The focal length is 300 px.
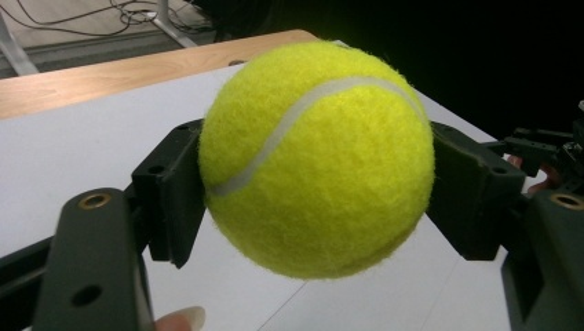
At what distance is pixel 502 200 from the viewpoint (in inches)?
3.00

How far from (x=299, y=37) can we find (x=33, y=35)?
5.470 ft

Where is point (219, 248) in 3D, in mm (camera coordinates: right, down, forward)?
(-60, 69, 248)

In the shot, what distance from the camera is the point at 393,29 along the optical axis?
112.6 centimetres

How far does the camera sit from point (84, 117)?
1.018 feet

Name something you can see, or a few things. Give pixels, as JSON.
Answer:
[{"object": "yellow tennis ball", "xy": [317, 157]}]

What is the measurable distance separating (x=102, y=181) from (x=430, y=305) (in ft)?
1.02

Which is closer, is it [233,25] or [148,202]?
[148,202]

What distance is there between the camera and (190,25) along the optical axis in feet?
6.68

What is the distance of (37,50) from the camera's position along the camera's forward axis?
1467 millimetres

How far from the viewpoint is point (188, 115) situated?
1.154 ft

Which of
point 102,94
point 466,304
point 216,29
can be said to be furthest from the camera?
point 216,29

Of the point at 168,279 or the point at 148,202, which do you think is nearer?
the point at 148,202

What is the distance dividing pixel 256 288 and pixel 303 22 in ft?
5.06

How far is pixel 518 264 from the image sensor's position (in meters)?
0.07

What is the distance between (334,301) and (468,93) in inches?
36.12

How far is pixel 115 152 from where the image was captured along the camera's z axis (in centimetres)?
28.8

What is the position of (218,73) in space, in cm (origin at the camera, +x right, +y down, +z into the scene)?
(-10.6, -13.2, 43.0)
